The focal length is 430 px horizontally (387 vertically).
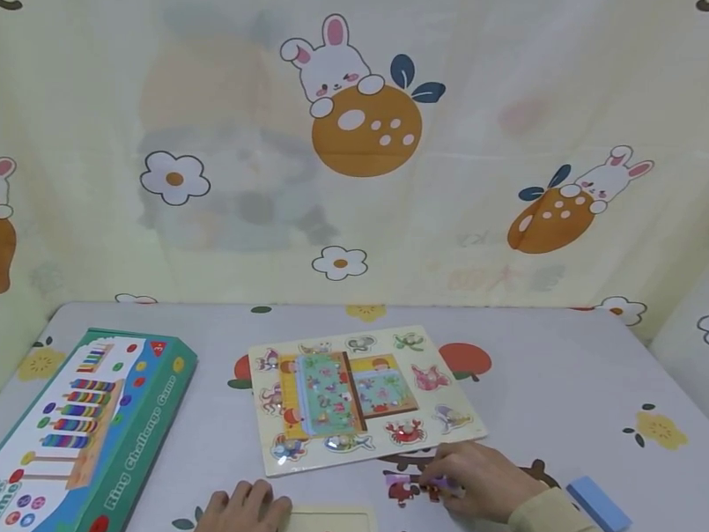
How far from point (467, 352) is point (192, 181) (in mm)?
517

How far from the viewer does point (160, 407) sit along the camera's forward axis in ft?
1.789

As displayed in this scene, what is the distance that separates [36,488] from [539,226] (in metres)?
0.751

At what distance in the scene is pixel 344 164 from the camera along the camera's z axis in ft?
1.847

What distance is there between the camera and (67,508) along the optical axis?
16.37 inches

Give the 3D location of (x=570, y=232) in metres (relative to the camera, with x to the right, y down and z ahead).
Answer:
(0.337, -0.060, 0.719)

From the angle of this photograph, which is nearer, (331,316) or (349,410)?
(349,410)

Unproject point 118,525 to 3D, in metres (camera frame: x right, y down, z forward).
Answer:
(-0.252, 0.308, 0.445)

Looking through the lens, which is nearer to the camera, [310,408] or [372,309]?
[310,408]

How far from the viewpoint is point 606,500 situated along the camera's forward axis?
0.542m

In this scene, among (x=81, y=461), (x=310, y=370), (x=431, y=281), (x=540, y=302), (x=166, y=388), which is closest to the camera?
(x=81, y=461)

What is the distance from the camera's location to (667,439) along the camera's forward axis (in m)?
0.640

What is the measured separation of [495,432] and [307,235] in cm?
39.9

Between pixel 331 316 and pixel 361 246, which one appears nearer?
pixel 361 246

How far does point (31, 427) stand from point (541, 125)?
744 mm

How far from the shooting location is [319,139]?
536 mm

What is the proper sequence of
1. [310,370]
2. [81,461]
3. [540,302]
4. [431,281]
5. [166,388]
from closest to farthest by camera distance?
[81,461], [166,388], [310,370], [431,281], [540,302]

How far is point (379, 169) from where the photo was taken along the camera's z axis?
574 mm

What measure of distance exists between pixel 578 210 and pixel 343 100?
41.3cm

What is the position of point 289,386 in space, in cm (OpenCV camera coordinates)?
(-9.5, 19.3, 62.2)

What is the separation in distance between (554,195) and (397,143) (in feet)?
0.893

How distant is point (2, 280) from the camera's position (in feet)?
1.831

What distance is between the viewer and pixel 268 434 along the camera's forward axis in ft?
1.842
